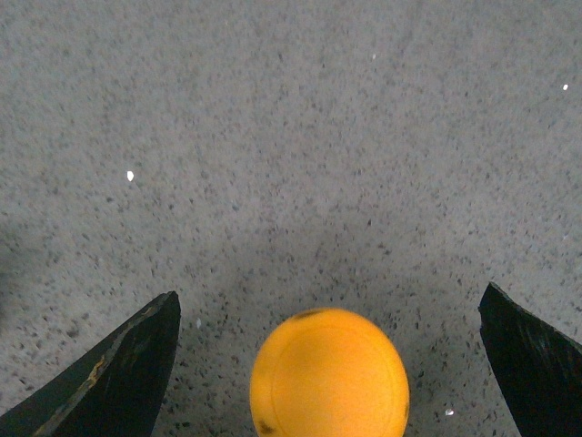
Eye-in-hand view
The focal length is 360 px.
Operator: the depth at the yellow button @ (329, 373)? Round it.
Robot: Around 8 cm.
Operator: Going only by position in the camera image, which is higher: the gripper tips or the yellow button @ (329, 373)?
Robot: The gripper tips.
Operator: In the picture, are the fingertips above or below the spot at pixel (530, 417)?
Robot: Above.
